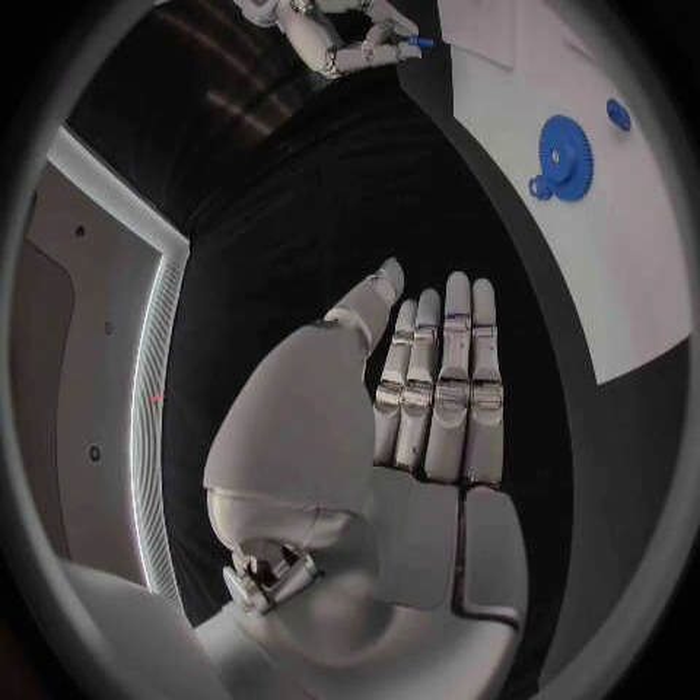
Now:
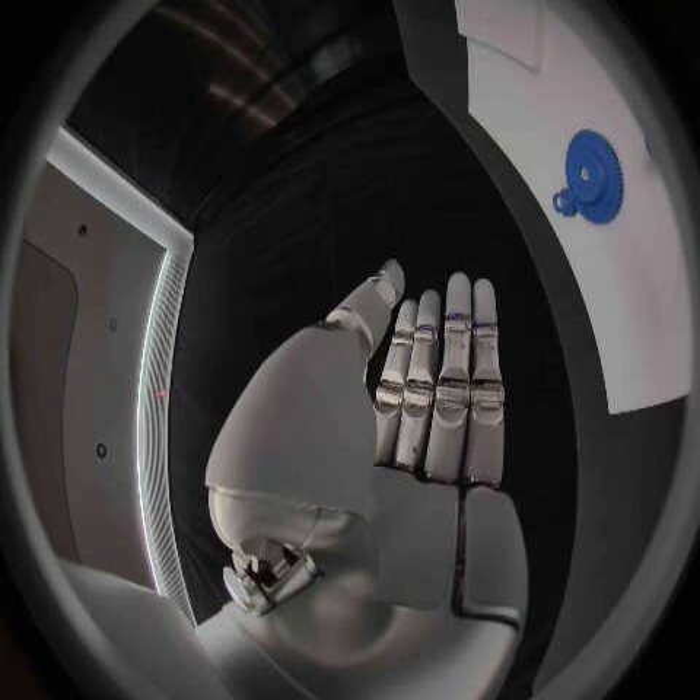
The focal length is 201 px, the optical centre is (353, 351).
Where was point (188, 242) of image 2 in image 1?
[184, 247]
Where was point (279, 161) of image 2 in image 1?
[275, 167]
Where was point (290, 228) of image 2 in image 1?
[286, 232]
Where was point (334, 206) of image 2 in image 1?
[329, 210]
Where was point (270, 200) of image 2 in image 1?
[266, 205]
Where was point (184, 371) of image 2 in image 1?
[179, 374]
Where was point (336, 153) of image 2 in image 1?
[331, 160]
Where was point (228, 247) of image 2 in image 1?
[224, 251]
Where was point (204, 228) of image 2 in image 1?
[201, 232]
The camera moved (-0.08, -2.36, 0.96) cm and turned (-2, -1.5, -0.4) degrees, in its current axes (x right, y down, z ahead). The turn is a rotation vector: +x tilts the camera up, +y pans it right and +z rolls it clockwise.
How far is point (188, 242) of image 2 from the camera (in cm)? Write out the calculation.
In image 1: (184, 247)
Lens distortion: too large to triangulate
Depth ≈ 117.7 cm
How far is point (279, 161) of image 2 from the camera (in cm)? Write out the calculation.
In image 1: (275, 167)
Lens distortion: too large to triangulate
Depth ≈ 91.5 cm
